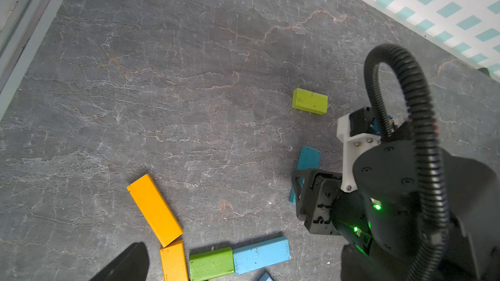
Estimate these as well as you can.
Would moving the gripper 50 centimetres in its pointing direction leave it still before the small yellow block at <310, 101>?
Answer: no
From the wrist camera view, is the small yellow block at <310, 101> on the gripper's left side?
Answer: no
